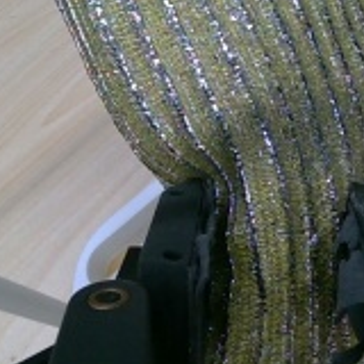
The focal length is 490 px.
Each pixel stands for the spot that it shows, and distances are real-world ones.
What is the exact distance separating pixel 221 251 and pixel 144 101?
3.2 centimetres

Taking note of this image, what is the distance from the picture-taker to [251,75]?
0.088 metres

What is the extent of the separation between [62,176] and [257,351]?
0.163 metres

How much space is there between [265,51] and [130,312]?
0.051m

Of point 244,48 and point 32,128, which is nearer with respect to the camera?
point 244,48

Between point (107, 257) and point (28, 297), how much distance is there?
6.7 cm

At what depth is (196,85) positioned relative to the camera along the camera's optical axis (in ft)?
0.289

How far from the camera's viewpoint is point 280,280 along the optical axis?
0.300 feet

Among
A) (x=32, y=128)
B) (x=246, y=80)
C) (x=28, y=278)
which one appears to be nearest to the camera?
(x=246, y=80)

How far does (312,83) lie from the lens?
9.1cm

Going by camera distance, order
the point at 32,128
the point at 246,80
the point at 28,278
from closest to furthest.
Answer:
1. the point at 246,80
2. the point at 28,278
3. the point at 32,128

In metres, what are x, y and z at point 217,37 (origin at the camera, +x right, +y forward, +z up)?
(0.006, 0.088, 0.026)

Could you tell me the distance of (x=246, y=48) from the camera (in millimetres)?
88

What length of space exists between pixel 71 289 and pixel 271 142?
14.6 centimetres

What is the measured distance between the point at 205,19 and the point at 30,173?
172 mm

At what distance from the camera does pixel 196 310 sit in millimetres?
79

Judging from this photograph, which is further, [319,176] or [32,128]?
[32,128]

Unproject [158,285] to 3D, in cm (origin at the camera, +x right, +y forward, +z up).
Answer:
(-0.3, 7.4, -1.6)

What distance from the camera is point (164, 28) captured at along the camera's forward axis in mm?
88

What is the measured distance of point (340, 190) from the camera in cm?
9.5

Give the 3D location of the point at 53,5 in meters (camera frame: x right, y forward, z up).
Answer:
(-0.070, 0.284, 0.098)

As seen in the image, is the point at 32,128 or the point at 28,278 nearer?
the point at 28,278

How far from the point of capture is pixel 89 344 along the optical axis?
6.1 centimetres
